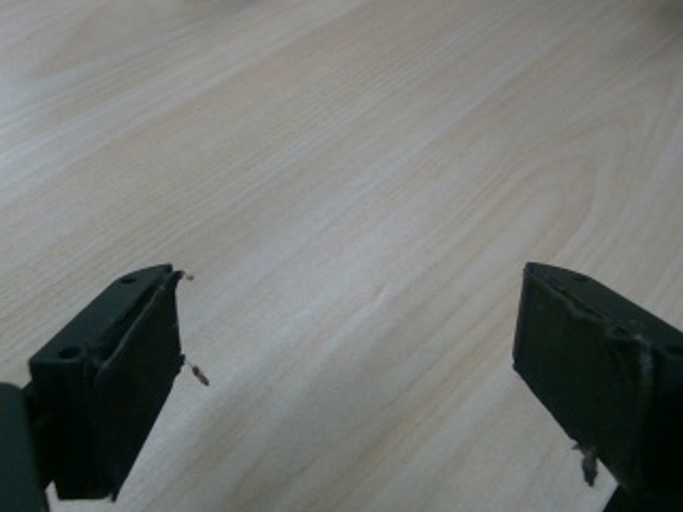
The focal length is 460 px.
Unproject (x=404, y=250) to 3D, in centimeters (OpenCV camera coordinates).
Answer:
(2.1, -0.2, 15.6)

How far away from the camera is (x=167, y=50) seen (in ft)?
0.64

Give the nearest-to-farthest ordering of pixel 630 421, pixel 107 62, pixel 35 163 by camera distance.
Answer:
pixel 630 421 < pixel 35 163 < pixel 107 62

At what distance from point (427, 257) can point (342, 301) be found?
0.110 feet

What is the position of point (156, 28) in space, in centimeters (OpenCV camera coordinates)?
(-8.3, -10.3, 20.3)

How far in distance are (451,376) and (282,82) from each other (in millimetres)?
134

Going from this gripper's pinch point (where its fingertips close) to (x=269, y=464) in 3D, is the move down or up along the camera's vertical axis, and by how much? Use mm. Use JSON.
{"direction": "down", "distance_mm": 45}

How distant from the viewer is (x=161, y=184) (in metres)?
0.16

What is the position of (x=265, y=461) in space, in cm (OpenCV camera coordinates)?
(-1.9, 5.2, 11.7)

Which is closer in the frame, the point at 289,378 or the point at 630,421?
the point at 630,421

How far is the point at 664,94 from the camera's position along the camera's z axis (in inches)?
8.52

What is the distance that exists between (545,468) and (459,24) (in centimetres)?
19.8

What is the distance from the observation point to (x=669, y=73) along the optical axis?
22.5 cm

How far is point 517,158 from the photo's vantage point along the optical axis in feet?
0.60

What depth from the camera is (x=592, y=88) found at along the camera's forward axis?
0.21 m

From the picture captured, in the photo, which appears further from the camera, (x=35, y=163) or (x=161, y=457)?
(x=35, y=163)

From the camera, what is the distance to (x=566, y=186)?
7.08 inches

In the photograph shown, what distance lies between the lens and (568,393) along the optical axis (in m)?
0.07

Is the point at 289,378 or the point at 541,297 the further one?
the point at 289,378

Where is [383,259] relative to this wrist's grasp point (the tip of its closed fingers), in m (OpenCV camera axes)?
(0.011, -0.006, 0.039)

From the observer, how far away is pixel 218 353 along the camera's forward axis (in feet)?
0.43

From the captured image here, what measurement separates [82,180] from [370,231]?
3.99 inches

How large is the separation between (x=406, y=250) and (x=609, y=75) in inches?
5.70

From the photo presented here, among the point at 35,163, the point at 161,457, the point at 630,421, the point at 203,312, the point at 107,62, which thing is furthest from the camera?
the point at 107,62

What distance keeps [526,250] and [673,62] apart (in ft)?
0.49

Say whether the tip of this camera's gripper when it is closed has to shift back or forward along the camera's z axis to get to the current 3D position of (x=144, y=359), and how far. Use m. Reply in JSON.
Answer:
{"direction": "back", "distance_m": 0.040}

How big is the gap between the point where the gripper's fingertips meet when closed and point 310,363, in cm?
3.1
